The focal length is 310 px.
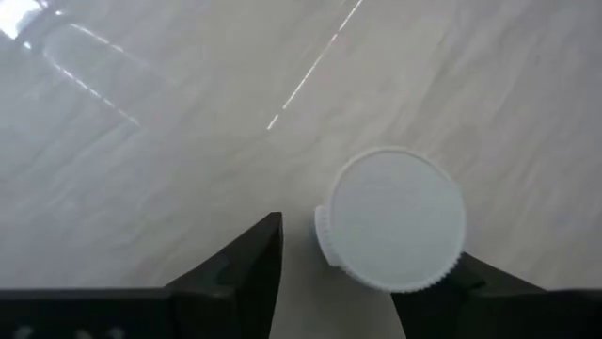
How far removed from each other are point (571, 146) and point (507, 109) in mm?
33

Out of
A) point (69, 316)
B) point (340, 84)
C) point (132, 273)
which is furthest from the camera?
point (340, 84)

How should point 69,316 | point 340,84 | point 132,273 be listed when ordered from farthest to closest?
point 340,84 → point 132,273 → point 69,316

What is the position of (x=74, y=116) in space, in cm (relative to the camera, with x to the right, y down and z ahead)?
(-9.2, -2.2, 12.1)

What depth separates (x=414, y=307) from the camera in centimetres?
7.9

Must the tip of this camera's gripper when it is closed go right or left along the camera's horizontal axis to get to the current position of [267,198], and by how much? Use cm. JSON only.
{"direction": "left", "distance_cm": 2.4}

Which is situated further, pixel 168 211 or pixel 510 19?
pixel 510 19

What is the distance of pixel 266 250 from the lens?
0.257 feet

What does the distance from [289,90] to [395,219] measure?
8.4 cm

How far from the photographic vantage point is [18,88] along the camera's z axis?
12.1cm

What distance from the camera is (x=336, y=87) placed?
131mm

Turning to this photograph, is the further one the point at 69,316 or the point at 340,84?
the point at 340,84

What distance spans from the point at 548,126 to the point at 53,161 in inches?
8.23

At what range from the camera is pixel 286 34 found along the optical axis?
0.13 metres

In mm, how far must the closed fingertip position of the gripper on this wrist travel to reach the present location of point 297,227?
16

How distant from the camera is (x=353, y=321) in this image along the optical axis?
11.6 centimetres

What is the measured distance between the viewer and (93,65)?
0.410 ft

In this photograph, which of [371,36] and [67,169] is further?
[371,36]

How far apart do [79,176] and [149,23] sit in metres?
0.07

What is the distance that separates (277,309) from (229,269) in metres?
0.06

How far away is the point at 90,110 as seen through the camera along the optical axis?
4.78 inches

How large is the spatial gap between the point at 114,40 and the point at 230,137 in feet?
0.22

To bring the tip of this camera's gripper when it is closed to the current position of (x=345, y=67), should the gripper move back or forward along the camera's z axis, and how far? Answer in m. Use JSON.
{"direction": "forward", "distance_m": 0.024}

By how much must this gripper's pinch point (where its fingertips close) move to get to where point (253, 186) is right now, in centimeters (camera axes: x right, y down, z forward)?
(-3.0, -1.3, 1.1)

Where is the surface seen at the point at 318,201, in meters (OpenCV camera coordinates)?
(0.006, 0.011, 0.122)

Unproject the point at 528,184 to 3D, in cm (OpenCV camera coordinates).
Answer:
(9.7, 0.5, 13.0)

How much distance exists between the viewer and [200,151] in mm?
122
